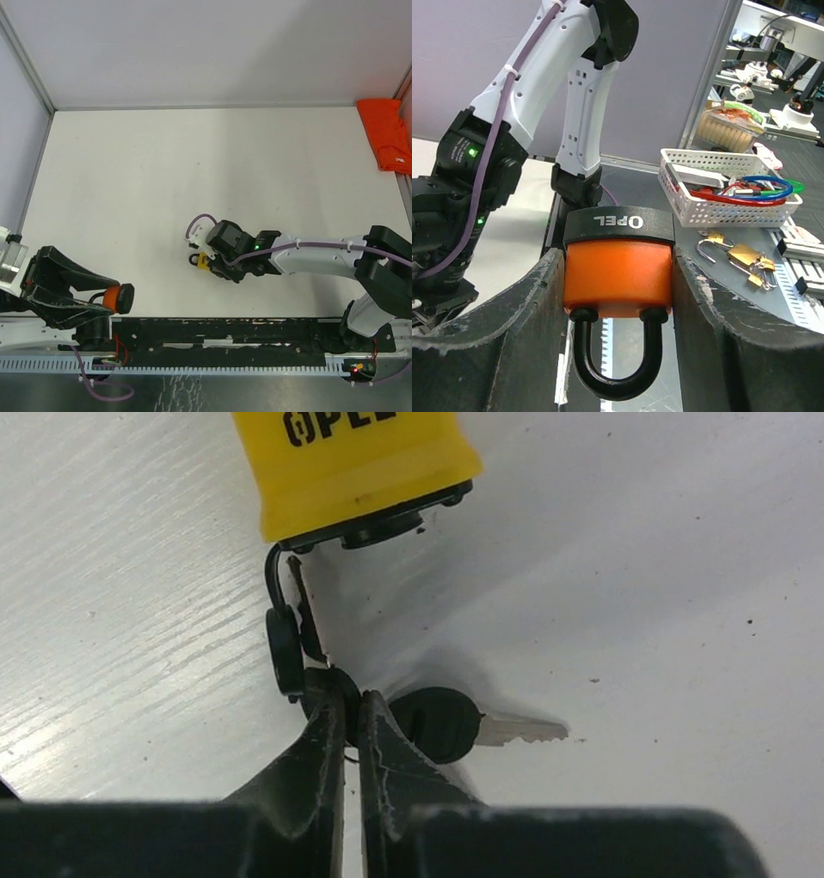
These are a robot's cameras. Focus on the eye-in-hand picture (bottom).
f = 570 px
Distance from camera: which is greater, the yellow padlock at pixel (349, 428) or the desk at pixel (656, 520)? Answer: the desk
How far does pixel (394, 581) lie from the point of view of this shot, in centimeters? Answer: roughly 15 cm
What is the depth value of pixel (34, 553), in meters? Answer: roughly 0.14 m
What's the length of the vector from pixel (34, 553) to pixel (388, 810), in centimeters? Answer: roughly 12 cm
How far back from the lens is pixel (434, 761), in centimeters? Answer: roughly 17 cm
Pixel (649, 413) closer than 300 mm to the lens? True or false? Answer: true
